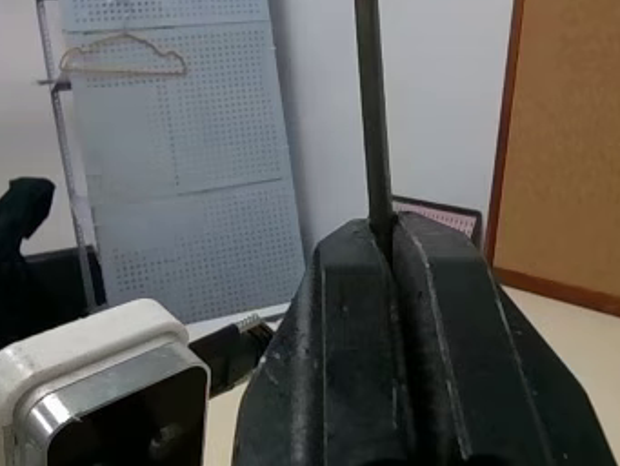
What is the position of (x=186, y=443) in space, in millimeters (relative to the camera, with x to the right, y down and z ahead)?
(-28, 47, 166)

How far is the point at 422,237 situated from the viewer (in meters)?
0.085

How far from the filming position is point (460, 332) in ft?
0.228

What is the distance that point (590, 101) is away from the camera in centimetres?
77.4

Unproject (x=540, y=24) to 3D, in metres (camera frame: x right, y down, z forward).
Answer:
(0.282, -0.253, 0.853)

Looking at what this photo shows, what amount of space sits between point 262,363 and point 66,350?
0.094 m

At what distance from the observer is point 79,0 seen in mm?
1494

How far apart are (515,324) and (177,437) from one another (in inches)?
4.36

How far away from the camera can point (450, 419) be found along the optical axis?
6.3 centimetres

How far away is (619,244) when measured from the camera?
71.6cm

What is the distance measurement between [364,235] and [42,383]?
0.090 metres

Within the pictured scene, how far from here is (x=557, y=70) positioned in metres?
0.822

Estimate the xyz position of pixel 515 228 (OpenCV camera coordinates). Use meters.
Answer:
(0.247, -0.006, 0.860)

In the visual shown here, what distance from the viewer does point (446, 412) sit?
6.3cm

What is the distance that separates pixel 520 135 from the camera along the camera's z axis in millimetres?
871

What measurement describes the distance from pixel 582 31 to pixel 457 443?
824mm
